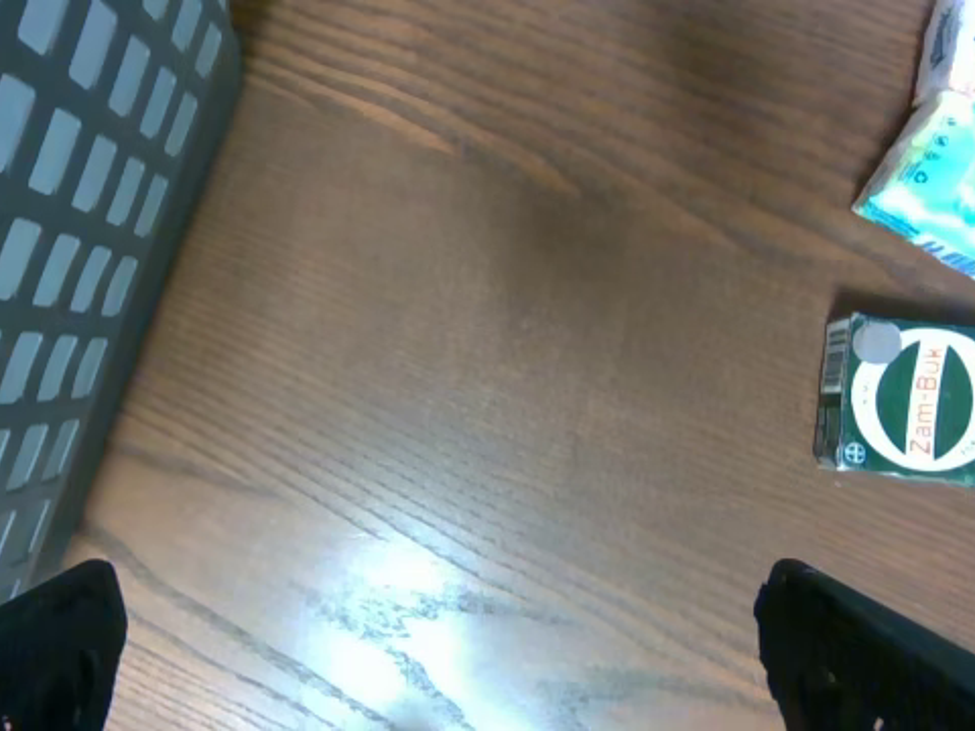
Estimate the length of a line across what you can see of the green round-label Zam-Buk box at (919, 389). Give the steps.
True span: about 6.1 cm
Opposite edges: (909, 477), (927, 324)
Apparent span = sqrt((927 - 909)^2 + (477 - 324)^2) = 154 px
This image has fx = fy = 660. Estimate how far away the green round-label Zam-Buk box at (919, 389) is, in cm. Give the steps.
Depth = focal length * true span / apparent span = 660 * 6.1 / 154 = 26.1 cm
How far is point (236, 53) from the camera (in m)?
0.303
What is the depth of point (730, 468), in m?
0.287
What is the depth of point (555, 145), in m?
0.304
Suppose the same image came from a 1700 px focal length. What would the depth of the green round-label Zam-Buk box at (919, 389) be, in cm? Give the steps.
Depth = focal length * true span / apparent span = 1700 * 6.1 / 154 = 67.3 cm
